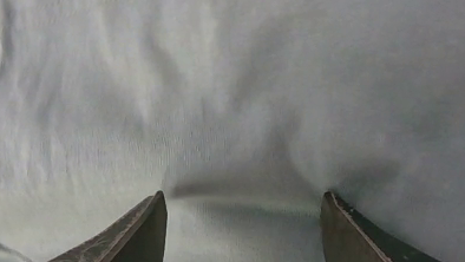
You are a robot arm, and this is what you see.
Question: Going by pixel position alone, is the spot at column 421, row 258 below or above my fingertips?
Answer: In the camera image, the spot at column 421, row 258 is below the fingertips.

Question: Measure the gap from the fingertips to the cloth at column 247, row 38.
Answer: The fingertips are 5.6 centimeters from the cloth at column 247, row 38.

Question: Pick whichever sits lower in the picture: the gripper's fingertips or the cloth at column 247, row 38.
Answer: In the picture, the gripper's fingertips appear lower than the cloth at column 247, row 38.

